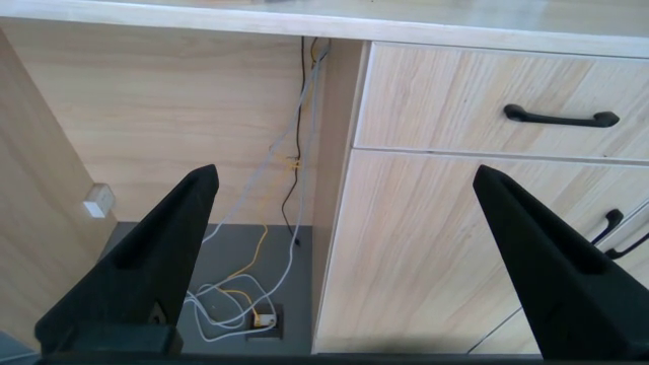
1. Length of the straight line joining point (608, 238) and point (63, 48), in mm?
Approximately 1183 mm.
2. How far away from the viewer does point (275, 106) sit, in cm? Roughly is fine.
Looks like 94 cm.
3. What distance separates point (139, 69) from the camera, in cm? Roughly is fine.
Approximately 86 cm.
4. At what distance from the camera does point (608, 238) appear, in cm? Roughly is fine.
Somewhere near 56 cm.
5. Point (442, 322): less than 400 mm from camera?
no
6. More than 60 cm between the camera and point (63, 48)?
yes
